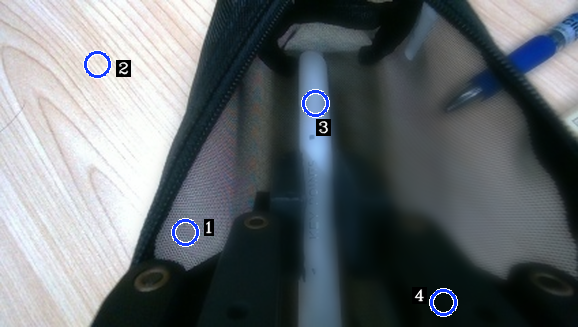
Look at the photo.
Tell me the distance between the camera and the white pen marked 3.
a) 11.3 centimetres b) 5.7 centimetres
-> a
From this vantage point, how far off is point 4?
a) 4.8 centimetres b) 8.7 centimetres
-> a
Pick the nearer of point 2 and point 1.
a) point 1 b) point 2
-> a
